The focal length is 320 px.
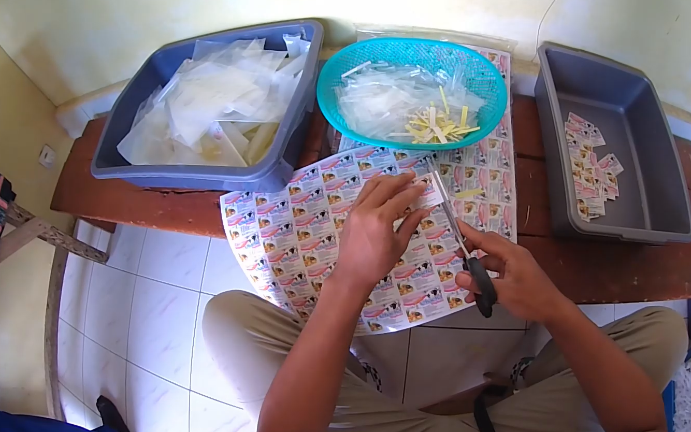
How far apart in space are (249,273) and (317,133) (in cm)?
29.9

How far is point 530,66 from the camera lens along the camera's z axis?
545mm

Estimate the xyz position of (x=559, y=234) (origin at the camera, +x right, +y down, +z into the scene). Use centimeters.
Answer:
(37.2, 3.1, 46.4)

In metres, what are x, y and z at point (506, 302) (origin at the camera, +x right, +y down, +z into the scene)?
(0.172, 0.095, 0.304)

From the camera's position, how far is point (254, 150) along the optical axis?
518 millimetres

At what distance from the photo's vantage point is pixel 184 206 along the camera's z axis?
1.999 feet

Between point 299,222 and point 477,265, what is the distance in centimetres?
31.2

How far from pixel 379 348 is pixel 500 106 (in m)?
0.591

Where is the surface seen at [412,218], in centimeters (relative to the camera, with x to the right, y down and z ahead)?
(8.4, 0.3, 39.7)

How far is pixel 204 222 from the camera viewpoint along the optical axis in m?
0.585

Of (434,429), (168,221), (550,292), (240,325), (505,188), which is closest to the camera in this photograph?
(550,292)

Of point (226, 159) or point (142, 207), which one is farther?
point (142, 207)

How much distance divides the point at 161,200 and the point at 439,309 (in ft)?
2.011

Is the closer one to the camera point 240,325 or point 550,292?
point 550,292

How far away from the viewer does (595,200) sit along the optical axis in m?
0.458

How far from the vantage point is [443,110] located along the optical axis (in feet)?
1.729

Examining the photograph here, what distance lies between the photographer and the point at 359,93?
0.522 metres

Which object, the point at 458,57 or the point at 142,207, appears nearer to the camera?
the point at 458,57

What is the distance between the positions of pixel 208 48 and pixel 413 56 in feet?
1.482

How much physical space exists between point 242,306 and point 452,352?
565mm

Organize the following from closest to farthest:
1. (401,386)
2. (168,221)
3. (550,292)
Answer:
1. (550,292)
2. (168,221)
3. (401,386)

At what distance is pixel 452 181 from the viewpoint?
20.78 inches

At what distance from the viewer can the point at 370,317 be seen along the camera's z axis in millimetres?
481
